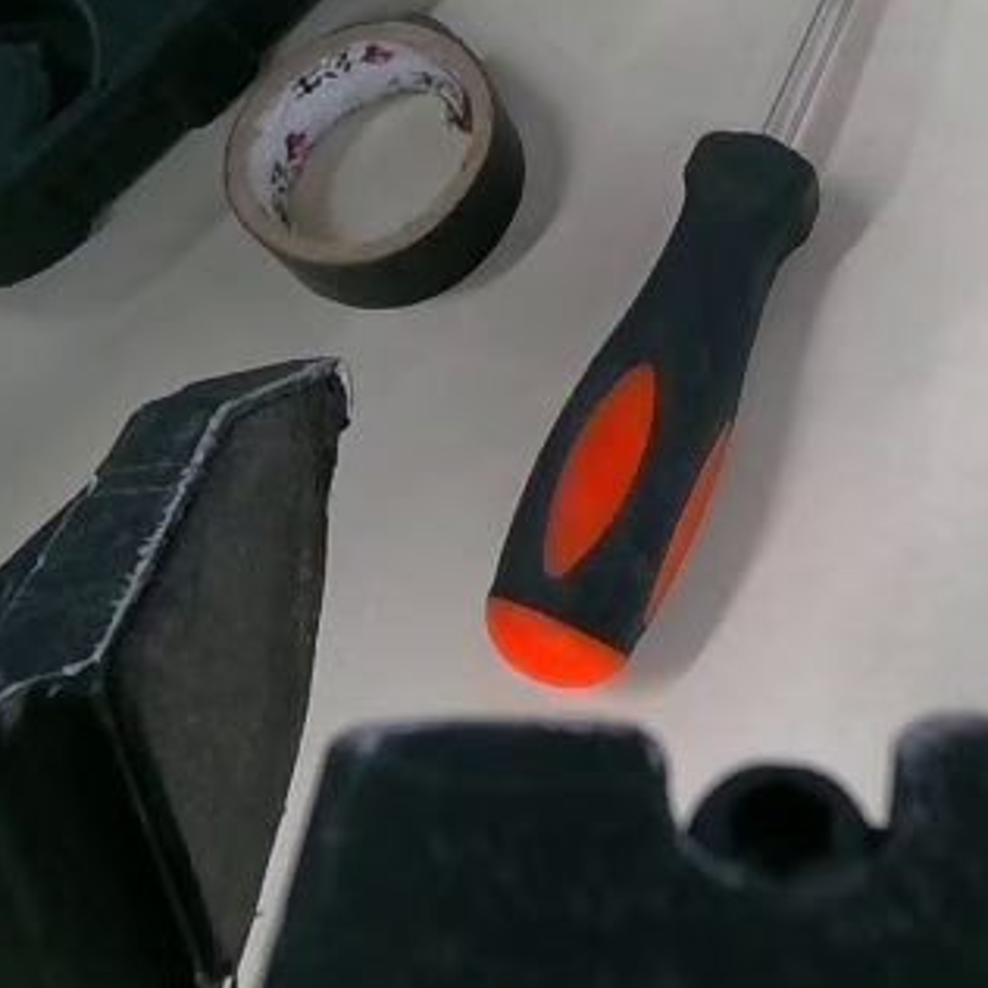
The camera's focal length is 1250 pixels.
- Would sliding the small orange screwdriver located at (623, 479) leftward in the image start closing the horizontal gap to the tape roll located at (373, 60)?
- yes
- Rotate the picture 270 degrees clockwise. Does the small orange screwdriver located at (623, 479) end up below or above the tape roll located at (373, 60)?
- above
